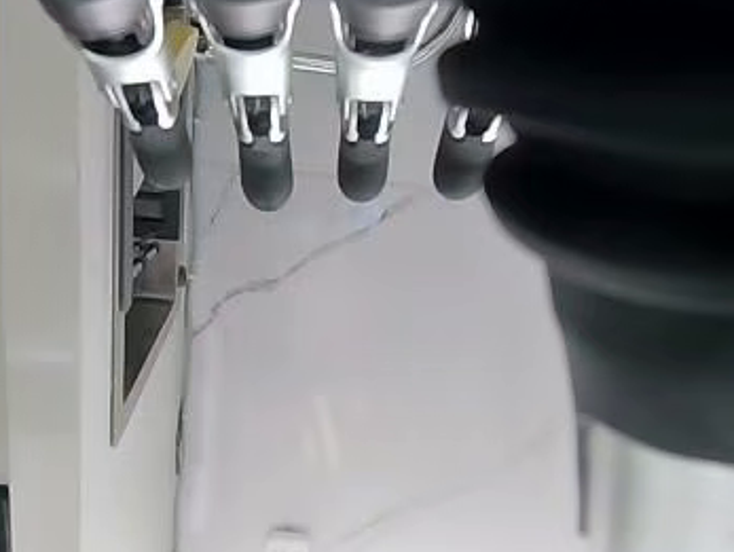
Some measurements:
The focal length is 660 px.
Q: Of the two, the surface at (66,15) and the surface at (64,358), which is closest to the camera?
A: the surface at (66,15)
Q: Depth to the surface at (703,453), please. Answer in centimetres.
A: roughly 6.7 cm
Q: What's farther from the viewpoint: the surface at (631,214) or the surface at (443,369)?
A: the surface at (443,369)
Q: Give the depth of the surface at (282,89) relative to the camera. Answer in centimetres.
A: roughly 14.7 cm
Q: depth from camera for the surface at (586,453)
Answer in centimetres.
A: roughly 7.8 cm
